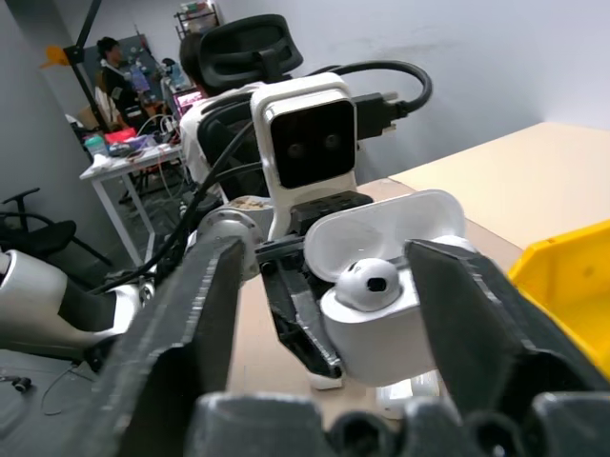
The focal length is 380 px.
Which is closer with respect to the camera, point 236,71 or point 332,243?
point 332,243

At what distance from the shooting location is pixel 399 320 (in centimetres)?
11.0

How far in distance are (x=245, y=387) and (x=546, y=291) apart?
29.2cm

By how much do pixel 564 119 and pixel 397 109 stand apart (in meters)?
0.778

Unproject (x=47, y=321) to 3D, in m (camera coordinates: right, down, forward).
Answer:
(-0.199, 0.074, 0.297)

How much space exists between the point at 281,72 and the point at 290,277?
0.931 meters

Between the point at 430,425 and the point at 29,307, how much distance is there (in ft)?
1.064

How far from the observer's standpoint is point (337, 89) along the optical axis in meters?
0.177

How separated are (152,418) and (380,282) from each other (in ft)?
0.237

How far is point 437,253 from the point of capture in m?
0.086

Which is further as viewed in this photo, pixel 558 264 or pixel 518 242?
pixel 518 242

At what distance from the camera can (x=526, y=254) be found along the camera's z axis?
32.6 centimetres

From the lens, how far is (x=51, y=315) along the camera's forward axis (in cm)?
29.8

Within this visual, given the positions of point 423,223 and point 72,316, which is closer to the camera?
point 423,223

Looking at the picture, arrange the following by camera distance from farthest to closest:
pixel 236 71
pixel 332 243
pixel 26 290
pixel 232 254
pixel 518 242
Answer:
pixel 236 71 > pixel 518 242 > pixel 26 290 > pixel 332 243 > pixel 232 254

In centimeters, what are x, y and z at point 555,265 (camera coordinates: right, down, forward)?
(22.8, 3.3, 33.0)

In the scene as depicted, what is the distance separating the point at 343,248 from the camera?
0.147m

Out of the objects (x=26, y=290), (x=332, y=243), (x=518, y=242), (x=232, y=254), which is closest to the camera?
(x=232, y=254)

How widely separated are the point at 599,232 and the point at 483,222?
0.183 metres

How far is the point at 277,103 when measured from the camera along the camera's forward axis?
0.568ft

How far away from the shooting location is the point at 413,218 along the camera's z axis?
0.526 ft

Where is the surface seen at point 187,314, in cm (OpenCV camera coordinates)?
(-1.9, 1.5, 6.6)

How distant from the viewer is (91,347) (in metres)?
0.325
